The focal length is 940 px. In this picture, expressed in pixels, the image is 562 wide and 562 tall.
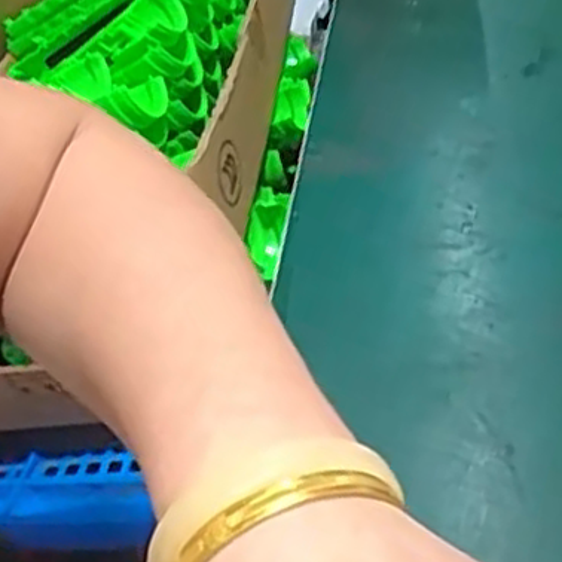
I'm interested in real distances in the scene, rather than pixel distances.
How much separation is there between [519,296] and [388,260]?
0.066 metres

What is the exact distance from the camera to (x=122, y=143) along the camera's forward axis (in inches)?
13.23

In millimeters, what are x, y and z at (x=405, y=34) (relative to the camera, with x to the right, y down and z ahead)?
(86, -171, 640)

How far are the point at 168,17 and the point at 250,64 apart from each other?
7.3cm

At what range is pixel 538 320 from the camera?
0.389 meters

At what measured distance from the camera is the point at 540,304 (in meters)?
0.397

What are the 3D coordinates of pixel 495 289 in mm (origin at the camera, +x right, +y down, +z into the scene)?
(94, 4, 410)

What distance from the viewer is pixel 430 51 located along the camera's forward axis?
0.612m

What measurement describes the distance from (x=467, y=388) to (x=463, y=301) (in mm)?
54

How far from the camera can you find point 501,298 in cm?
40.4

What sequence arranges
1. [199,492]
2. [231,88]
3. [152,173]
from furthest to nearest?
[231,88] → [152,173] → [199,492]

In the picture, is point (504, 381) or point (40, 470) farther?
point (40, 470)

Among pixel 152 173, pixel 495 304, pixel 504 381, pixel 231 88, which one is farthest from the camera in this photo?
pixel 231 88

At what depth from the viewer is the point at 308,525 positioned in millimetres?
202

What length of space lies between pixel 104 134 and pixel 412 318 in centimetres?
15.0

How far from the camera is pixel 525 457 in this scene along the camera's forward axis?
0.332 metres

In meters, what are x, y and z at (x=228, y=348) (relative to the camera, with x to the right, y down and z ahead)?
(-0.013, 0.017, 0.257)

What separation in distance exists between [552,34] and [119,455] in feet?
1.320

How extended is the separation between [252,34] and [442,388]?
41.0 centimetres

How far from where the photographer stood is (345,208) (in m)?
0.477

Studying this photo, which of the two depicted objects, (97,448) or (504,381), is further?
(97,448)

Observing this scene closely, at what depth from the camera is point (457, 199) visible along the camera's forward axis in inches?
18.32
